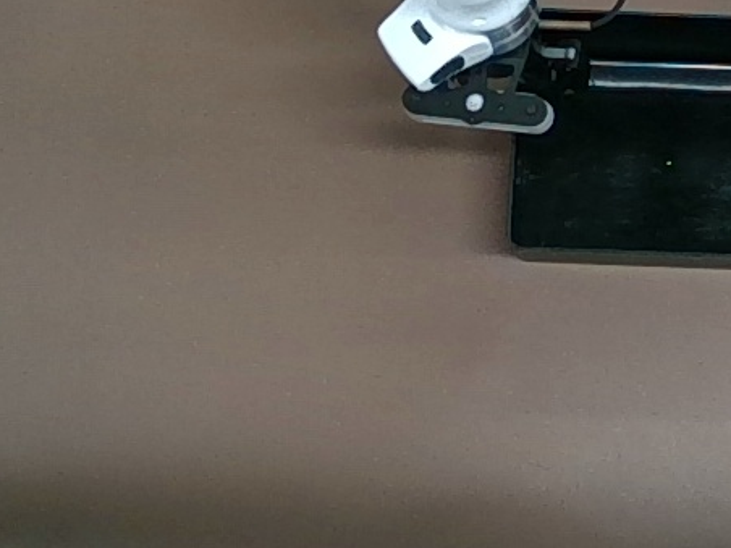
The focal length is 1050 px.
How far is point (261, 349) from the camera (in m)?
1.04
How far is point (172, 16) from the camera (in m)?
1.15
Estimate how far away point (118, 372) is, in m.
1.03
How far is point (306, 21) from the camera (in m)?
1.15
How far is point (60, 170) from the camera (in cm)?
109.3
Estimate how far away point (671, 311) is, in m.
1.05
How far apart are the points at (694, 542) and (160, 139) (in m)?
0.67
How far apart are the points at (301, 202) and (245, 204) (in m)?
0.06
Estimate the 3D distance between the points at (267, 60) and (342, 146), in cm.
12.9
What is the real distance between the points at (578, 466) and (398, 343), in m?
0.21
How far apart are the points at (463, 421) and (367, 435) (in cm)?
9.2
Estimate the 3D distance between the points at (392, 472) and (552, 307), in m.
0.22
